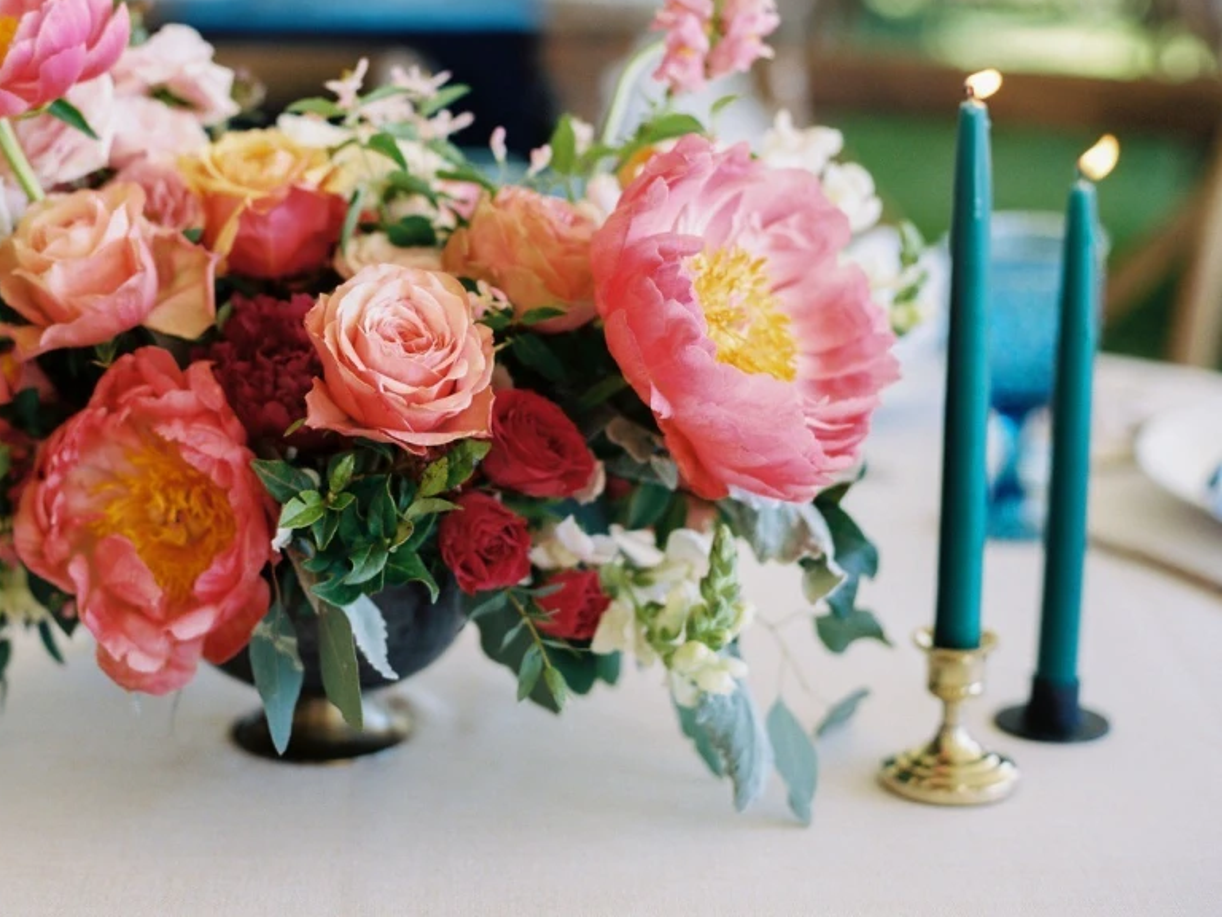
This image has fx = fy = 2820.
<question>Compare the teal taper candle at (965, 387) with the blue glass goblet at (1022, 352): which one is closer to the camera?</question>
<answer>The teal taper candle</answer>
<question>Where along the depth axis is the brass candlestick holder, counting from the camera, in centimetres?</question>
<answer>121.8cm</answer>
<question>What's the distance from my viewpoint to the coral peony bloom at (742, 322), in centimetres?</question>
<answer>112.6cm</answer>
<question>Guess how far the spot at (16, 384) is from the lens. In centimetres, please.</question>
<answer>115.8cm</answer>
